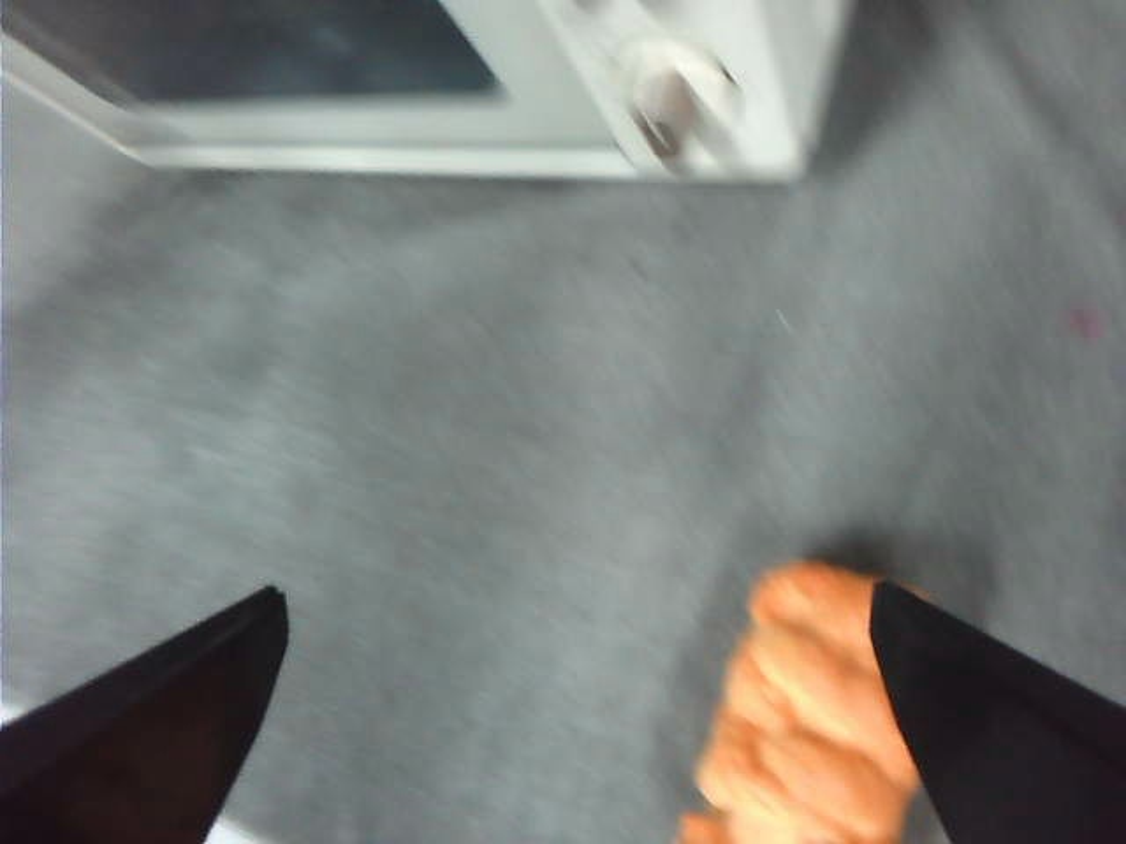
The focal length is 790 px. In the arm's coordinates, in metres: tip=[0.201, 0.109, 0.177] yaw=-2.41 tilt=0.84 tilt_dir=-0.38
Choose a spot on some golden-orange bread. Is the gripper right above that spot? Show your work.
Golden-orange bread: pixel (806, 593)
Going straight down, the gripper lands at: (766, 660)
Gap right in the picture ≈ 0.012 m
Gap up in the picture ≈ 0.019 m
Picture right, in the arm's axes = (cos(yaw), sin(yaw)) = (cos(-2.41), sin(-2.41)) = (-0.744, -0.668)
Picture up, in the arm's axes = (-sin(yaw), cos(yaw)) = (0.668, -0.744)
Move = gap right × picture right + gap up × picture up = 0.012 × (-0.744, -0.668) + 0.019 × (0.668, -0.744) = (0.004, -0.022) m
Goal = tip + move = (0.201, 0.109) + (0.004, -0.022) = (0.205, 0.087) m
Length of the move = √(0.004² + (-0.022)²) = 0.022 m
Lined up (within 0.02 m)? 0.022 ≥ 0.02, so no
